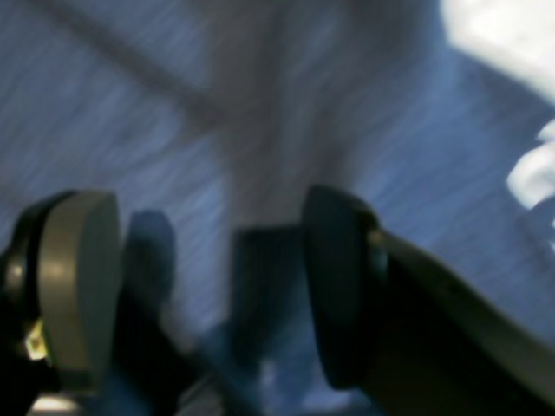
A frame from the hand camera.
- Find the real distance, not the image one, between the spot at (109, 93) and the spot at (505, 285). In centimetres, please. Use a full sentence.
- The actual distance between the spot at (109, 93) and the spot at (505, 285) is close to 16.6 centimetres.
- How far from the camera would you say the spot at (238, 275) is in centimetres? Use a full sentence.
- As far as I can tell, the spot at (238, 275) is 16.4 centimetres from the camera.
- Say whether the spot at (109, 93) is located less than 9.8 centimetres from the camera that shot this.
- nope
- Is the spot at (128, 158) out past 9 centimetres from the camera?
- yep
